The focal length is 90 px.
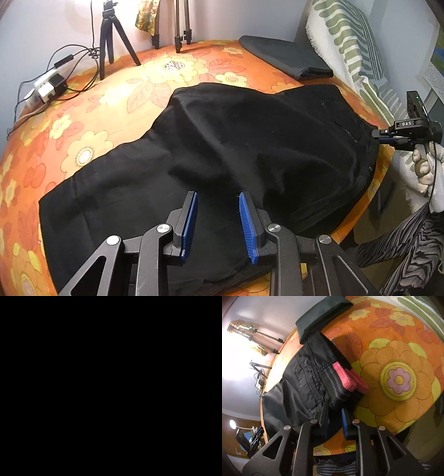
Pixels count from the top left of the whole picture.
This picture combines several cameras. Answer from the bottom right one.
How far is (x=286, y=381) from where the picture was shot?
235 mm

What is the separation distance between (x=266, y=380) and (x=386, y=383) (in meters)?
0.774

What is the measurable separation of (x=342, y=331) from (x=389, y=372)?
156 millimetres

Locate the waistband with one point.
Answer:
(333, 384)

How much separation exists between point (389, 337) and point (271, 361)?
0.781 meters

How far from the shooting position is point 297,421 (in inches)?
6.69

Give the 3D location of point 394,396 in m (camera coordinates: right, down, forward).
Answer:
(0.090, 0.019, 0.102)

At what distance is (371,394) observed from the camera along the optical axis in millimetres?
124

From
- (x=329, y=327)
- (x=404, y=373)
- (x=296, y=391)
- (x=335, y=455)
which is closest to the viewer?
(x=404, y=373)

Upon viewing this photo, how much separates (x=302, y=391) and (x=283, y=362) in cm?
27.6

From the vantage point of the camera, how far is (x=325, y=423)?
0.076 metres

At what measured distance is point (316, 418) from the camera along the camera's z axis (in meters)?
0.083

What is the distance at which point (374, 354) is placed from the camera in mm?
134

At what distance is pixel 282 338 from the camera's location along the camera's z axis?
46.5 cm

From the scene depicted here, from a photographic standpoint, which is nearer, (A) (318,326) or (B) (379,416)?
(B) (379,416)

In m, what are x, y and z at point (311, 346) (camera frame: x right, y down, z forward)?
(-0.051, -0.086, 0.179)

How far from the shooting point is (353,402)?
113 mm

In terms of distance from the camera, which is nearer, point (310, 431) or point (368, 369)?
point (310, 431)
